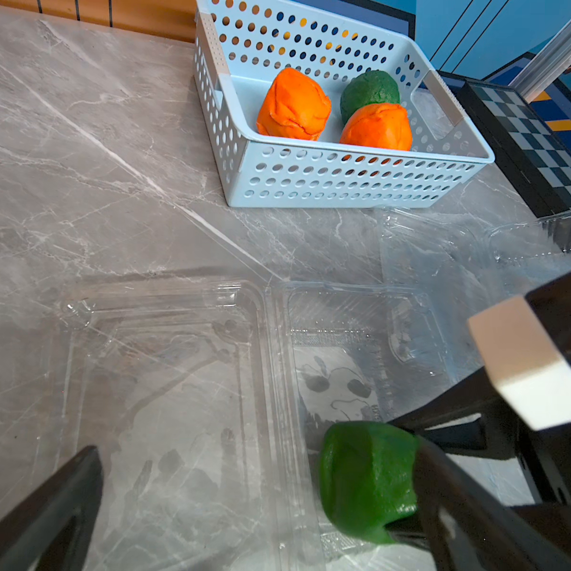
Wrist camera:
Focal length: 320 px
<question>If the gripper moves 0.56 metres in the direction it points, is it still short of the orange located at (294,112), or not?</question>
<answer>No.</answer>
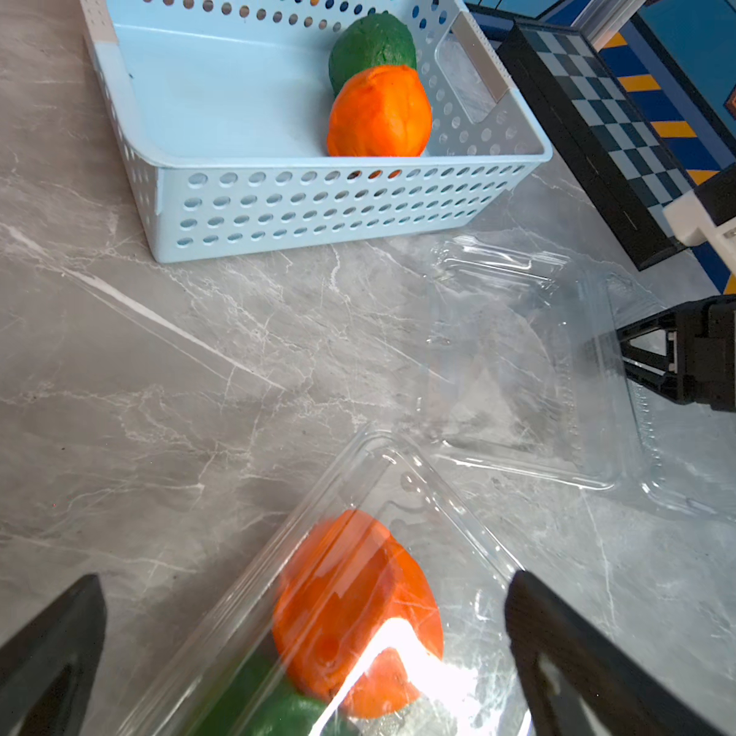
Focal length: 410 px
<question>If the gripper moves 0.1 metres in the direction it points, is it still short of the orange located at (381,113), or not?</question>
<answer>Yes.</answer>
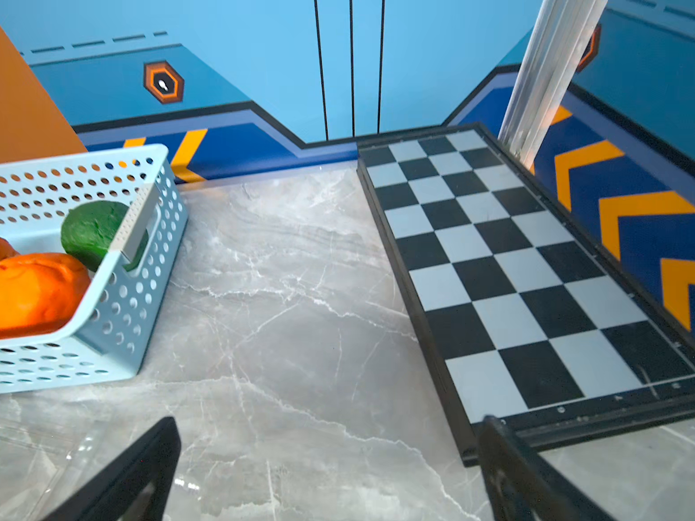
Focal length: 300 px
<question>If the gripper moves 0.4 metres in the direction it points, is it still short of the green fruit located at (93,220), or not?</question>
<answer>No.</answer>
